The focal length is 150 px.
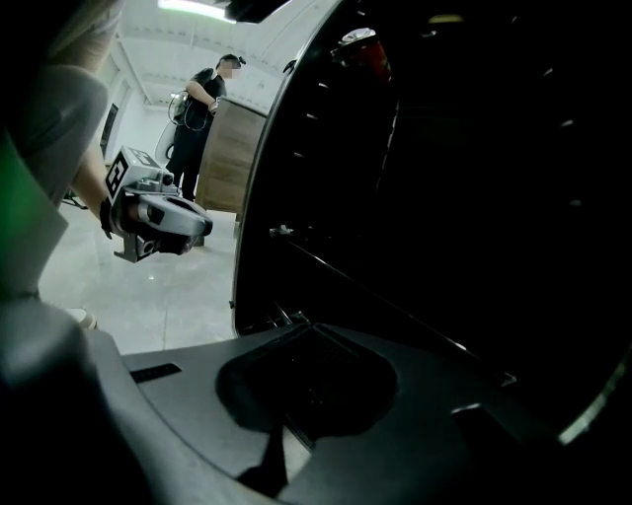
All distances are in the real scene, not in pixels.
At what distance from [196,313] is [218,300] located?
0.080 m

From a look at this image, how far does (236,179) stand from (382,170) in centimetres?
66.6

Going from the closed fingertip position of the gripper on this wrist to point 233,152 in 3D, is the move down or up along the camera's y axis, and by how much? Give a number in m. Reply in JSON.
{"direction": "up", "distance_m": 0.521}

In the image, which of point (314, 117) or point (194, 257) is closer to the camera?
point (314, 117)

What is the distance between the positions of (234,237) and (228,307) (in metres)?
0.693

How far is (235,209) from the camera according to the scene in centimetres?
71.3

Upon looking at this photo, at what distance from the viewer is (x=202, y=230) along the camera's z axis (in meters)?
0.155

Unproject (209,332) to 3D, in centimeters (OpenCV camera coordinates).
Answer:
(-24.6, 19.4, 27.4)

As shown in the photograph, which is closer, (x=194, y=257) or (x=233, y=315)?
(x=233, y=315)

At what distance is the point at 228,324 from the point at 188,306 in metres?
0.132

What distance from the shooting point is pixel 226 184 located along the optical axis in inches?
24.98

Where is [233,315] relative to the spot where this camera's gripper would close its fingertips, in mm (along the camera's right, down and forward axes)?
(-150, 72, 142)

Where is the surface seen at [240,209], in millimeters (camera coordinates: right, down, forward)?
(-403, -211, 728)

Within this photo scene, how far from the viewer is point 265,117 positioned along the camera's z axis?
60.4 cm

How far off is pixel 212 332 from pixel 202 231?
26.9cm

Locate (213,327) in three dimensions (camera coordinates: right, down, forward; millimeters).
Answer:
(-246, 189, 291)

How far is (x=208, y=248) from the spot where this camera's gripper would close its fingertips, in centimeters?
78.5

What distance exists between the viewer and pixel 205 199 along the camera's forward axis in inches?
23.51

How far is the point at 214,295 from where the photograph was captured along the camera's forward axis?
0.393m

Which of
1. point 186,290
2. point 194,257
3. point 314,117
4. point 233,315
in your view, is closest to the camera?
point 314,117

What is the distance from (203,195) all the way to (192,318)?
56.5 cm

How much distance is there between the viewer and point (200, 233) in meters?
0.154

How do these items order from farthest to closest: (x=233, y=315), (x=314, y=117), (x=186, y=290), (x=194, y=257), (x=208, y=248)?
(x=208, y=248)
(x=194, y=257)
(x=186, y=290)
(x=233, y=315)
(x=314, y=117)

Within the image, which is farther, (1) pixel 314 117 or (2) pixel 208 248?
(2) pixel 208 248

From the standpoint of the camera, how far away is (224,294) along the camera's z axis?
414 millimetres

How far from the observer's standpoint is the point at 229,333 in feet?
0.967
